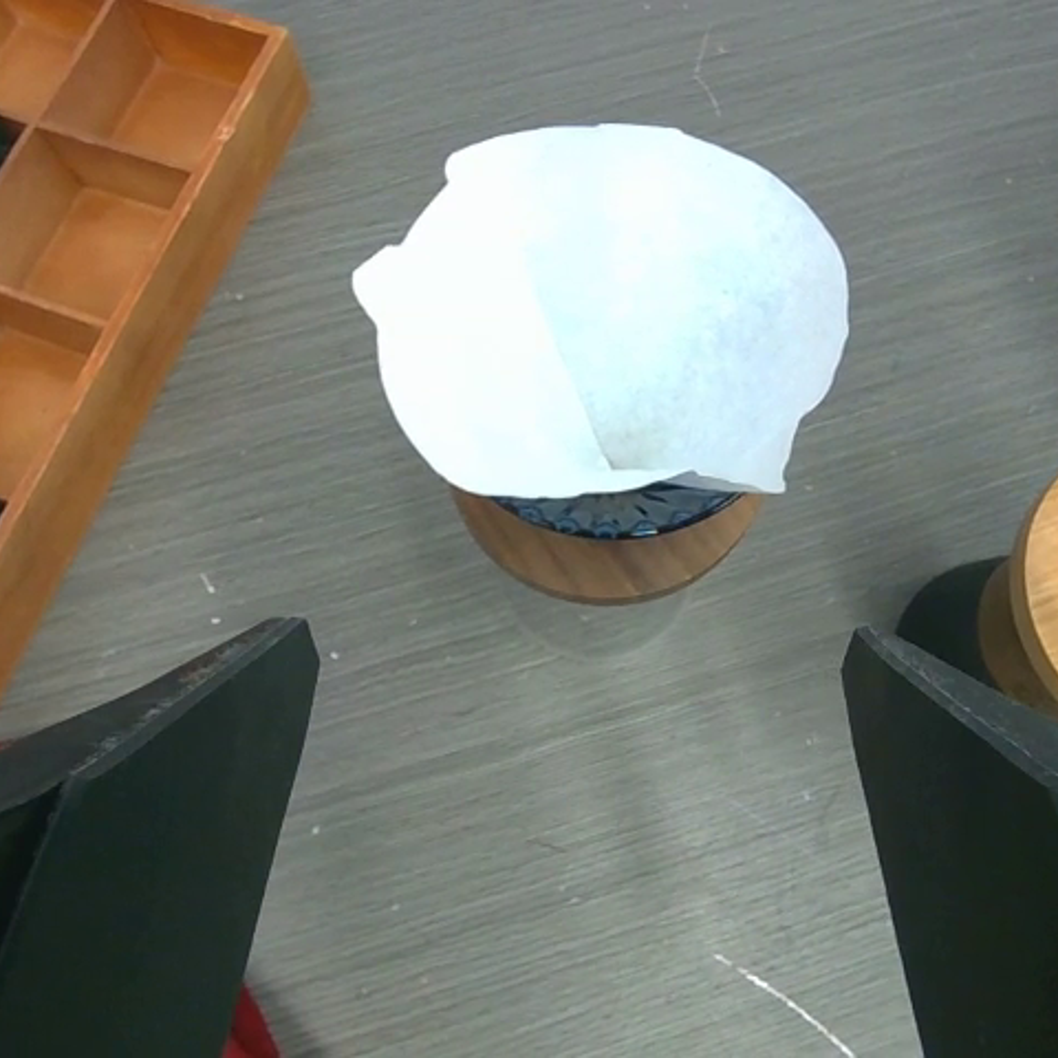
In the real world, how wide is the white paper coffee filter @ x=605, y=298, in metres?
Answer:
It's about 0.11 m across.
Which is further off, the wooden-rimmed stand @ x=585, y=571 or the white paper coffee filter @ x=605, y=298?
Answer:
the wooden-rimmed stand
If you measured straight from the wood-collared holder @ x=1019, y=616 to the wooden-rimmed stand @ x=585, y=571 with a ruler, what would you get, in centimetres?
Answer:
Around 13 cm.
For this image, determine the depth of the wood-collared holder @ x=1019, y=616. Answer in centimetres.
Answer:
28 cm, roughly.
